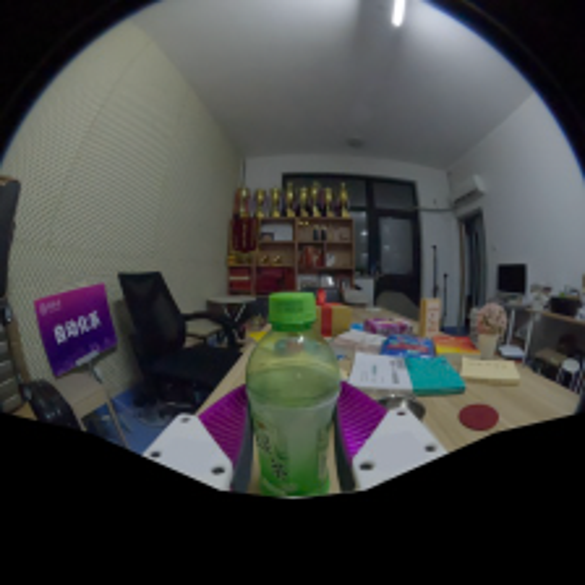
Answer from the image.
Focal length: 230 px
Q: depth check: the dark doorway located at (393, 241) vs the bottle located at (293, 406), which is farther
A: the dark doorway
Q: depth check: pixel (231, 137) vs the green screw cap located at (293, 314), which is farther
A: pixel (231, 137)
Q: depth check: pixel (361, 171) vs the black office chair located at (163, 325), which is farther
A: pixel (361, 171)
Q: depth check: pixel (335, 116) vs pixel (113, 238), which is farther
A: pixel (335, 116)
